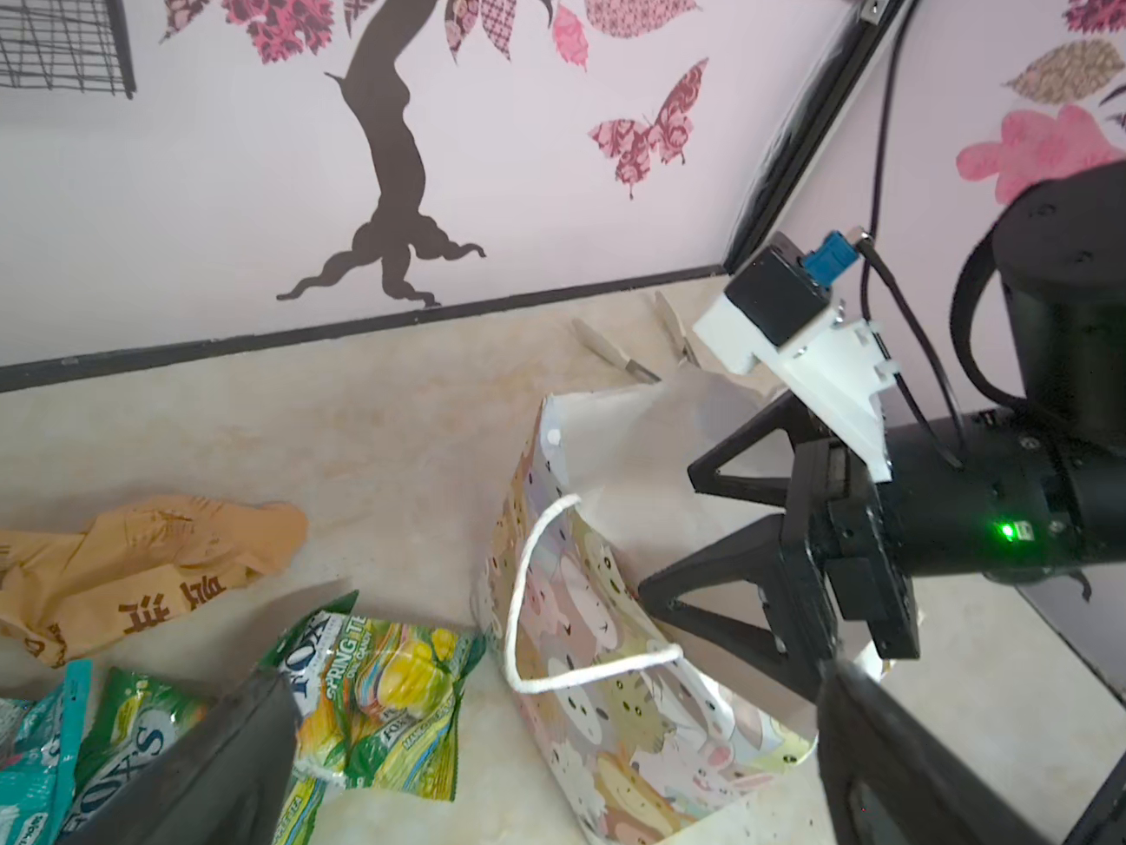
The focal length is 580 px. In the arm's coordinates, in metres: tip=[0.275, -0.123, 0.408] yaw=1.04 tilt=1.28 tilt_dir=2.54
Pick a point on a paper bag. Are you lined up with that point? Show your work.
Paper bag: pixel (659, 743)
Going straight down, the gripper lands: below the picture
Gap right in the picture ~ 0.107 m
Gap up in the picture ~ 0.056 m
Picture right, in the arm's axes = (cos(yaw), sin(yaw)) = (cos(1.04), sin(1.04)) = (0.506, 0.862)
Picture up, in the arm's axes = (-sin(yaw), cos(yaw)) = (-0.862, 0.506)
Move = gap right * picture right + gap up * picture up = 0.107 * (0.506, 0.862) + 0.056 * (-0.862, 0.506) = (0.006, 0.121) m
New position = tip + move = (0.275, -0.123) + (0.006, 0.121) = (0.281, -0.002) m
Length of the move = sqrt(0.006**2 + 0.121**2) = 0.121 m
Lined up (within 0.02 m)? 0.121 >= 0.02, so no
